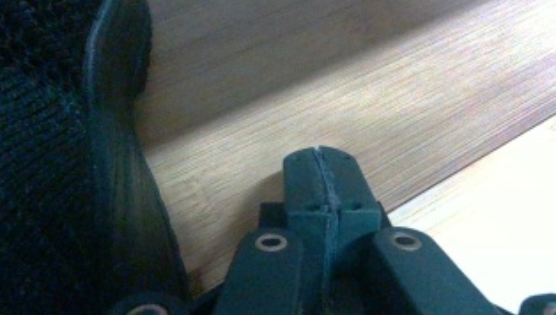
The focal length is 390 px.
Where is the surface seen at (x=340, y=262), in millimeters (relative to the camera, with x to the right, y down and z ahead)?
(13, 22, 78)

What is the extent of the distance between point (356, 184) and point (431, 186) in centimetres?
4.4

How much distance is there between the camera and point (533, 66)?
14.4 cm

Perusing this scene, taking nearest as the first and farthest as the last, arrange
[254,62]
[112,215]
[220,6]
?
[112,215] < [254,62] < [220,6]

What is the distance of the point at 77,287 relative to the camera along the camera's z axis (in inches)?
2.90

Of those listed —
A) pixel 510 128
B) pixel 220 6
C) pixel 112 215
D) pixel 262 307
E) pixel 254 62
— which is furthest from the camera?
pixel 220 6

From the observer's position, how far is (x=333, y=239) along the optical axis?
76 mm

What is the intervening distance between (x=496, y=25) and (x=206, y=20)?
0.12m

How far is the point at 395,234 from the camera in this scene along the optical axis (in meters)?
0.07

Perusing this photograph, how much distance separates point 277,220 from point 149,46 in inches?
4.21

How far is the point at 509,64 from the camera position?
145mm

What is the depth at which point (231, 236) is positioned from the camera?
11.1cm

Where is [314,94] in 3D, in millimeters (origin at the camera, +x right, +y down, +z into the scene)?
(13, -23, 141)

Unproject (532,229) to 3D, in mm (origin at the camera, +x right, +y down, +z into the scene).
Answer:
(75, 21, 111)

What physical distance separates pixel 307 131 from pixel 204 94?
4.1cm

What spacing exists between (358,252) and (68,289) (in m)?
0.06

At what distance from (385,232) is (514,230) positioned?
6.0cm

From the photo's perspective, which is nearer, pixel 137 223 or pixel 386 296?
pixel 386 296

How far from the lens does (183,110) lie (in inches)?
5.46

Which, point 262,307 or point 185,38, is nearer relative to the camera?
point 262,307

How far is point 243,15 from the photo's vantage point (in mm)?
168

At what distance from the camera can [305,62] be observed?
0.492 ft
